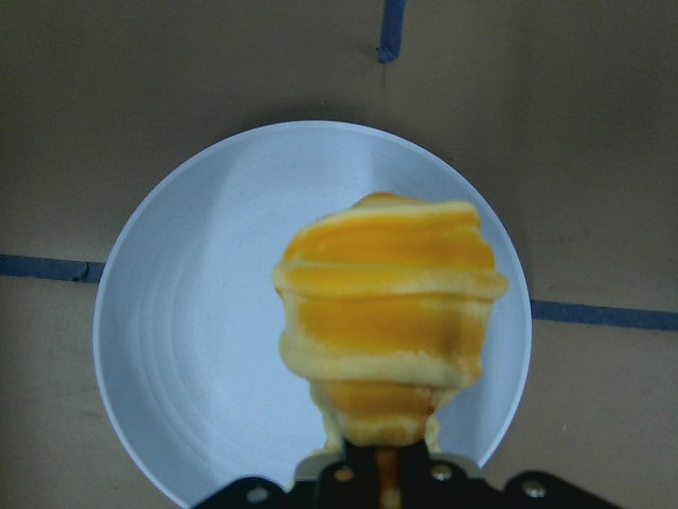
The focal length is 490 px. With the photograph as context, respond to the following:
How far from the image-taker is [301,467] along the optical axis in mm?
124

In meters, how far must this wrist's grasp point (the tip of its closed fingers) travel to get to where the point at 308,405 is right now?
0.095

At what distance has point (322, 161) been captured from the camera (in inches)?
8.99

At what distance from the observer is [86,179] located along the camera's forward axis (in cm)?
23.2

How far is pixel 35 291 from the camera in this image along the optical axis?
237mm

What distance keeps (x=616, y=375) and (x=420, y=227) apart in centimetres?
20.5

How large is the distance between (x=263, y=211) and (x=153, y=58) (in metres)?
0.086

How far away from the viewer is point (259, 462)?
0.250m

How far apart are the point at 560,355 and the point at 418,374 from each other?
178 millimetres

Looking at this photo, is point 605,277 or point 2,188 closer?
point 2,188

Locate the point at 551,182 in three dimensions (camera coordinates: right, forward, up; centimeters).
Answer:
(10.6, 24.7, 3.7)

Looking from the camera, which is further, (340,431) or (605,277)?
(605,277)

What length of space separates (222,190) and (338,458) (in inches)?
5.50

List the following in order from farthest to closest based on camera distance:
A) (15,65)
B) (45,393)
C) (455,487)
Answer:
1. (45,393)
2. (15,65)
3. (455,487)

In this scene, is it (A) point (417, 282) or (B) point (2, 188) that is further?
(B) point (2, 188)

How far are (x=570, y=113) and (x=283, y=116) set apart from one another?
141 millimetres

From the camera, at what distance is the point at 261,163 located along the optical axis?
8.77 inches

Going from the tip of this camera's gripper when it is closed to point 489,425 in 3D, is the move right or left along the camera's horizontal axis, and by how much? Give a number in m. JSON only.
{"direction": "right", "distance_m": 0.059}

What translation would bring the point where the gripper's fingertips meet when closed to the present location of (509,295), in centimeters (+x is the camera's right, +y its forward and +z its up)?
(6.8, 7.3, 3.9)

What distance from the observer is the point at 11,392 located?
0.243 metres

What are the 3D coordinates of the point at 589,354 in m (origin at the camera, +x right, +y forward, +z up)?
(0.133, 0.262, -0.053)

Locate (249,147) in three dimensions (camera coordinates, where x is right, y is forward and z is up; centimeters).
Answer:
(-4.0, 21.6, 4.7)

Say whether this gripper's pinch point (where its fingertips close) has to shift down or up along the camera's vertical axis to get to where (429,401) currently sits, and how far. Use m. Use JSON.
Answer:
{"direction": "up", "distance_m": 0.023}

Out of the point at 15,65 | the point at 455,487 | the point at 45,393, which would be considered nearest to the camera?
the point at 455,487

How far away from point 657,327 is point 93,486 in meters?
0.308

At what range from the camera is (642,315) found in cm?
26.1

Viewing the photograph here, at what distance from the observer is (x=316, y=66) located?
0.232 meters
